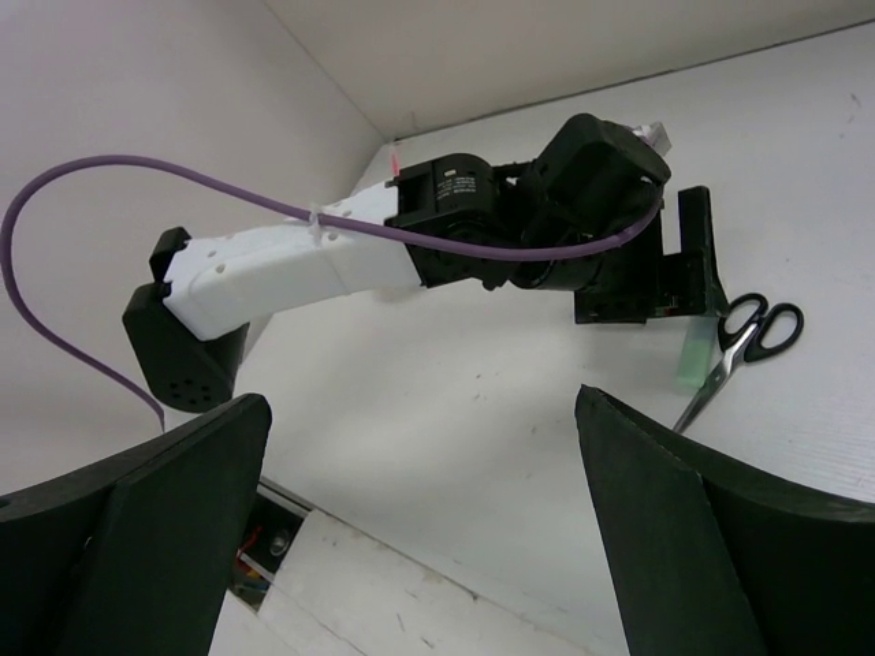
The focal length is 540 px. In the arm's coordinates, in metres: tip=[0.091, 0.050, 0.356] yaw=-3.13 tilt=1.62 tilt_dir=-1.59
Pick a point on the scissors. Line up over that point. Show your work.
Scissors: at (743, 345)
Where the gripper would land: (723, 650)
Error right in the picture: about 0.092 m
Error up in the picture: about 0.215 m
Picture right, in the arm's axes = (cos(yaw), sin(yaw)) = (cos(-3.13), sin(-3.13)) = (-1.000, -0.012)
Picture up, in the arm's axes = (-sin(yaw), cos(yaw)) = (0.012, -1.000)
Move = error right * picture right + error up * picture up = 0.092 * (-1.000, -0.012) + 0.215 * (0.012, -1.000) = (-0.089, -0.216) m
Goal = tip + move = (0.091, 0.050) + (-0.089, -0.216) = (0.002, -0.166) m
Distance to move = sqrt((-0.089)^2 + (-0.216)^2) = 0.234 m
Lined up already (within 0.02 m)? 0.234 >= 0.02, so no
